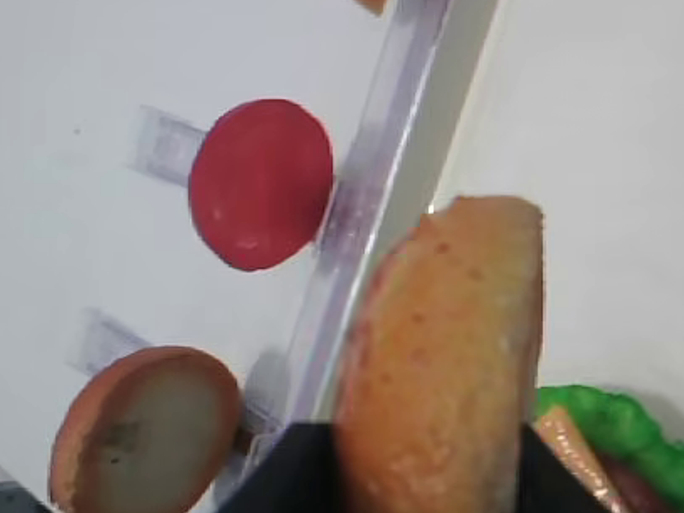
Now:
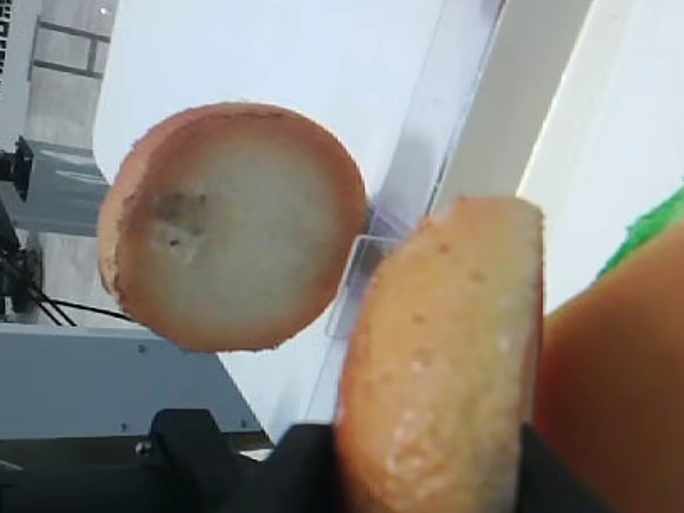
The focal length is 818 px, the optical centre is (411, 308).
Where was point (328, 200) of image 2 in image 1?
[216, 408]
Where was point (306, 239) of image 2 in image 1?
[201, 438]
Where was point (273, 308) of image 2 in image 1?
[176, 494]
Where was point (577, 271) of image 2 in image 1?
hidden
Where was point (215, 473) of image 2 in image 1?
out of view
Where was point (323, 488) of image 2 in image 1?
on the gripper
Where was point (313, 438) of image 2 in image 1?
on the gripper
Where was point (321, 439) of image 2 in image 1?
on the gripper
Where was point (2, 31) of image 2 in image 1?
out of view
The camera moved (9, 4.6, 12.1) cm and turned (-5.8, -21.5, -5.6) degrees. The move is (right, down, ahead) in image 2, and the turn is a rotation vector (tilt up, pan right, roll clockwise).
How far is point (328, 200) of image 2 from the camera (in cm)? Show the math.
In image 1: (216, 408)
Lens distortion: small
Corrected for the turn = (216, 408) rotated by (5.8, 21.5, 5.6) degrees = (523, 319)
Parallax in x = 523 - 328 = 195 px
Pixels from centre = 523 - 411 = 112 px
Depth = (focal length · move right - pixels from centre · move ahead) / parallax = (818 · 9 - 112 · 12.1) / 195 = (7362 - 1355.2) / 195 = 6006.8 / 195 = 30.8 cm
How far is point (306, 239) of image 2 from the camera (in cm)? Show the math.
In image 1: (201, 438)
Lens distortion: small
Corrected for the turn = (201, 438) rotated by (5.8, 21.5, 5.6) degrees = (506, 346)
Parallax in x = 506 - 306 = 200 px
Pixels from centre = 506 - 411 = 95 px
Depth = (focal length · move right - pixels from centre · move ahead) / parallax = (818 · 9 - 95 · 12.1) / 200 = (7362 - 1149.5) / 200 = 6212.5 / 200 = 31.1 cm
